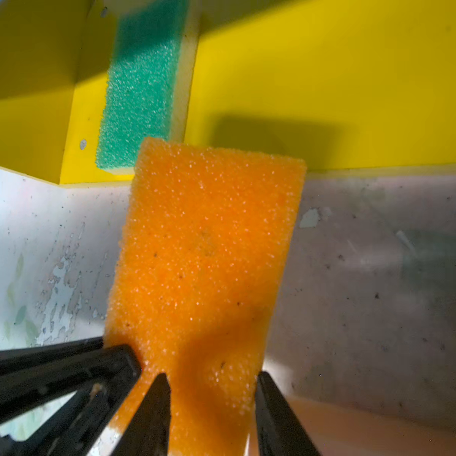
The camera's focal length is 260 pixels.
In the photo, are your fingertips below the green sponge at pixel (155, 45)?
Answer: Yes.
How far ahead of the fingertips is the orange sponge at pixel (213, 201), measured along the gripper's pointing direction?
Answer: In the gripper's forward direction, the gap from the tips to the orange sponge at pixel (213, 201) measures 1.4in.
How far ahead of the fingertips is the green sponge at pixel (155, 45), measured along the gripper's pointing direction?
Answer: In the gripper's forward direction, the gap from the tips to the green sponge at pixel (155, 45) measures 6.1in.
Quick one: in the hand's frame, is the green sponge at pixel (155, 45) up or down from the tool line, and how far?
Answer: In the eye-in-hand camera, the up/down gap between the gripper's aim and the green sponge at pixel (155, 45) is 4.7in up.
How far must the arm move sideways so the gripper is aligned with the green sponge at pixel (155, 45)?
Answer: The lateral offset of the green sponge at pixel (155, 45) from the gripper fingertips is 1.4in to the left.
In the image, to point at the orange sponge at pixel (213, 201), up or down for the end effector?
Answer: For the jaws to point directly at the orange sponge at pixel (213, 201), the camera frame direction is up.
